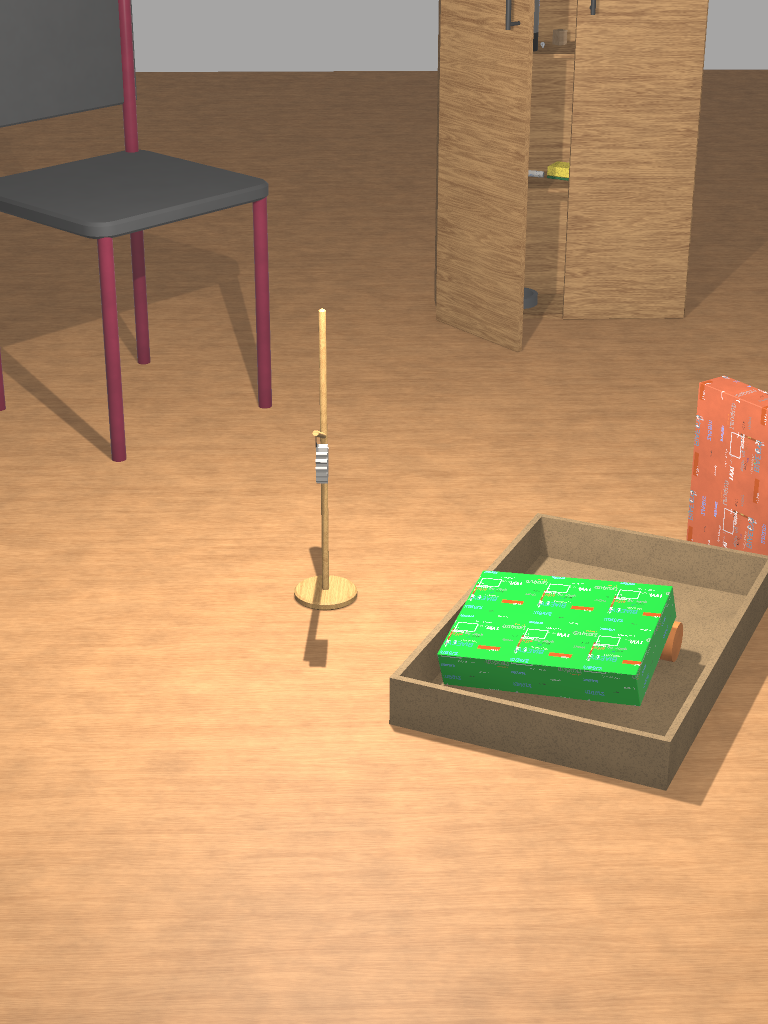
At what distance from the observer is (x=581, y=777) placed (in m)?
2.358

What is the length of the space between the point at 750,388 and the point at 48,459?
1324 millimetres

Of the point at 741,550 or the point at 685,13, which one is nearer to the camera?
the point at 741,550

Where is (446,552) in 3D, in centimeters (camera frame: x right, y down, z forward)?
(10.5, 6.8, 297.9)

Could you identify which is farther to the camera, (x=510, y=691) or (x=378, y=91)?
(x=378, y=91)

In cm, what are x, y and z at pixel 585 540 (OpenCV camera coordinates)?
(33.2, 4.7, 291.4)

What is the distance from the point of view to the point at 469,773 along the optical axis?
7.762 feet

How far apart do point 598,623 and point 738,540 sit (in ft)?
1.478

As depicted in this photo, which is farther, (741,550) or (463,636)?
(741,550)

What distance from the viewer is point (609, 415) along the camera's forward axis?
3.551 meters

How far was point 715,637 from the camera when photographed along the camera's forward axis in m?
2.704

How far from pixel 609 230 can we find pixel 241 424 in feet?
3.443

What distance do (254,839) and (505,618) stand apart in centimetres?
55.3

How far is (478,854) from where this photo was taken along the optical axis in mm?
2200

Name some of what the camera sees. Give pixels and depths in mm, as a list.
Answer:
- gear (322, 463): 2519 mm

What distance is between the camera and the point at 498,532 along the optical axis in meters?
3.051

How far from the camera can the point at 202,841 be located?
2.223 meters

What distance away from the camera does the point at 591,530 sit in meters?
2.902
